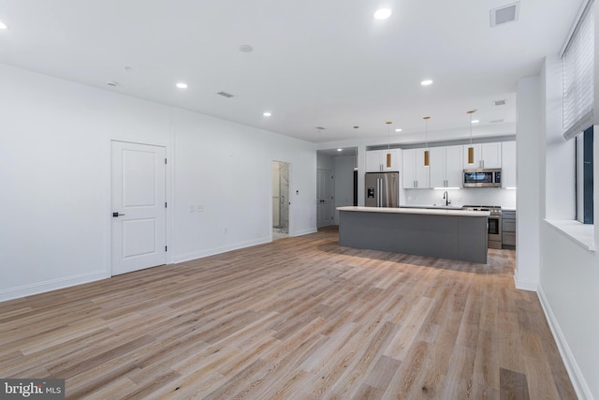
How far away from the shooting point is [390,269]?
4.91m

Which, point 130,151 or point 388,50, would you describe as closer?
point 388,50

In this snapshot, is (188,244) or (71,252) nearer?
(71,252)

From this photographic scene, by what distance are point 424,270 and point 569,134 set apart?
8.91 feet

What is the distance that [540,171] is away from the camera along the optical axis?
3.60m

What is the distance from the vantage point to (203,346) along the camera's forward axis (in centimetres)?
253

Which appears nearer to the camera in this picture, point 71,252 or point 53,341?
point 53,341

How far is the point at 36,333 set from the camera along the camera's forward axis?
2787 mm

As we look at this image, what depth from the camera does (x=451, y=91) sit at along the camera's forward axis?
177 inches

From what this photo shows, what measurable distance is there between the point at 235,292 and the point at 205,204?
8.74 feet

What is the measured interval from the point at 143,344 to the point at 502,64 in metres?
4.84

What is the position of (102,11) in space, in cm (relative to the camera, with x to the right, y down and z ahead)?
(-169, -161, 254)

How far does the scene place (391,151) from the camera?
26.6 feet

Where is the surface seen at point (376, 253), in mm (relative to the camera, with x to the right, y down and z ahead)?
(1614, 1115, 6184)

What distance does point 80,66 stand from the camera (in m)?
3.64

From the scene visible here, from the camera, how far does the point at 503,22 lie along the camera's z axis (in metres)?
2.64

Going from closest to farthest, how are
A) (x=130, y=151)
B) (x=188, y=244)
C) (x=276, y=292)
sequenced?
(x=276, y=292)
(x=130, y=151)
(x=188, y=244)

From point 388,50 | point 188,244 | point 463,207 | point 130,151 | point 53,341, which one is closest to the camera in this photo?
point 53,341

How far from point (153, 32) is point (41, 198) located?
8.95 ft

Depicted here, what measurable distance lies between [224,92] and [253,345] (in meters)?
3.65

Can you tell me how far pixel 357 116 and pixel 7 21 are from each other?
5100 mm

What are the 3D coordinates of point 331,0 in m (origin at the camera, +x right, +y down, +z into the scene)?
(0.26, -1.60, 2.37)

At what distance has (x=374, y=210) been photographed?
6.38 meters
